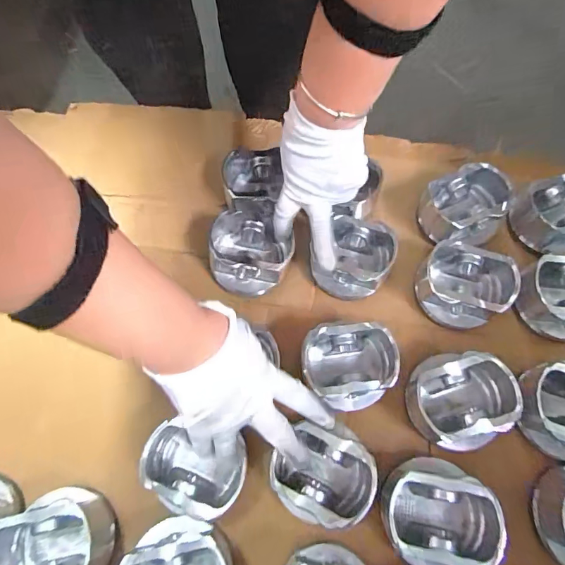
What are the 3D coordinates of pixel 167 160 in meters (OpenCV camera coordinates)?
(-0.163, -0.173, 0.580)

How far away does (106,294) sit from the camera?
0.227 m

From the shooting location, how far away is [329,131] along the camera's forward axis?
0.345 m

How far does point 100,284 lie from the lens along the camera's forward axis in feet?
0.735

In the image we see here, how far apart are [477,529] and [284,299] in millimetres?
305

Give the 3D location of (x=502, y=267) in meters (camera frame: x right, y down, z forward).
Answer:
(0.254, -0.017, 0.474)

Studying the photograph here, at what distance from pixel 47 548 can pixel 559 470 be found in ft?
1.674

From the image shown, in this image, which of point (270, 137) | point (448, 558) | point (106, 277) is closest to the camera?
point (106, 277)

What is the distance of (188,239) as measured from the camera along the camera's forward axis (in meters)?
0.520

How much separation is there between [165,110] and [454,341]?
51.8 cm

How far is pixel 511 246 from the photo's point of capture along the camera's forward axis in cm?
50.4

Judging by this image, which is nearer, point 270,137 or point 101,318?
point 101,318

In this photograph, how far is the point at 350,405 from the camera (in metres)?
0.427

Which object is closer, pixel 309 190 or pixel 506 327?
pixel 309 190

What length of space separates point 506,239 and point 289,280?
0.274 metres

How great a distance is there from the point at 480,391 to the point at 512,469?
0.318 feet

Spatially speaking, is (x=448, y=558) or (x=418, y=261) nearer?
(x=448, y=558)

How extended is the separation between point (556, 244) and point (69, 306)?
528 mm

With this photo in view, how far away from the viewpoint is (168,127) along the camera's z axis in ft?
1.995

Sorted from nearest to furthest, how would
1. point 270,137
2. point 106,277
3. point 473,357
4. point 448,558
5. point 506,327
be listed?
point 106,277 → point 448,558 → point 473,357 → point 506,327 → point 270,137

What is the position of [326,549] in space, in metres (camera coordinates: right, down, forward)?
(0.042, 0.254, 0.390)

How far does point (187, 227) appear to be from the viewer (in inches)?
20.71

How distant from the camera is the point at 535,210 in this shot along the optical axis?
1.546 ft
